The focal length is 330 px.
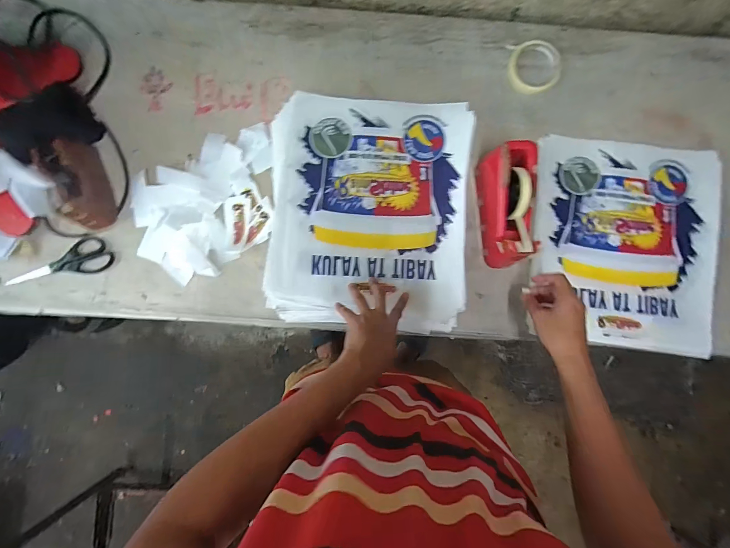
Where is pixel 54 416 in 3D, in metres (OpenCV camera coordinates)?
(-1.374, 0.630, 1.447)

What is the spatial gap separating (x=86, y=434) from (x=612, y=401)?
7.488ft

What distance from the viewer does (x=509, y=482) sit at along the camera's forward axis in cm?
36.3

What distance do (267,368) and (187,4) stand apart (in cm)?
117.5

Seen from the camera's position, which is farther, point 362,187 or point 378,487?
point 362,187

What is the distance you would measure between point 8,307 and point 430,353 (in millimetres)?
1226

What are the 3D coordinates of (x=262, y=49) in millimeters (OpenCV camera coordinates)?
(-201, -441, 641)

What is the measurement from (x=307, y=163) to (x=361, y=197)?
117mm

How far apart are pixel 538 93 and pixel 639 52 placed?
0.874 feet

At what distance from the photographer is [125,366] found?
4.737 ft

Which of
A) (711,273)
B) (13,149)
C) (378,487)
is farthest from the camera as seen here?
(711,273)

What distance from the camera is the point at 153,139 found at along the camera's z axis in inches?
24.70

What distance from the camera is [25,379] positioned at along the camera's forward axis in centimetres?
140.6

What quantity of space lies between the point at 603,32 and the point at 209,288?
955mm

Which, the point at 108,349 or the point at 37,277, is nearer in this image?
the point at 37,277

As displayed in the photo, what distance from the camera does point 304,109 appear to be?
0.59 metres

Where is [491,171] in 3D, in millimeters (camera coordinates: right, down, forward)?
(223, -180, 576)

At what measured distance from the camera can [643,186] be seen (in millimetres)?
633

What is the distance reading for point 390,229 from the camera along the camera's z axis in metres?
0.58

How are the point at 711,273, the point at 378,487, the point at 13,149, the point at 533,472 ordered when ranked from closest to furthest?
1. the point at 378,487
2. the point at 13,149
3. the point at 711,273
4. the point at 533,472

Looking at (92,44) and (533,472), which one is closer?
(92,44)

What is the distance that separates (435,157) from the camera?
596 mm

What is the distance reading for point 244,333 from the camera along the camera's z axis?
4.621 feet
